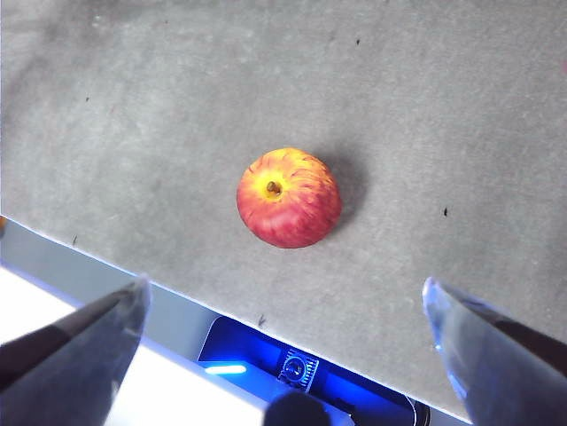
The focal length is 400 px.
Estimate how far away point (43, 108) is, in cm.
46.5
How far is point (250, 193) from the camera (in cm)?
27.6
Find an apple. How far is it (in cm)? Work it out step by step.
Pixel: (288, 199)
Opposite edges: (253, 163), (325, 235)
Span in pixels = sqrt((325 - 253)^2 + (235 - 163)^2) = 102 px
Physical span: about 7.2 cm
Depth = focal length * physical span / span in pixels = 400 * 7.2 / 102 = 28.2 cm
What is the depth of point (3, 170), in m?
0.465
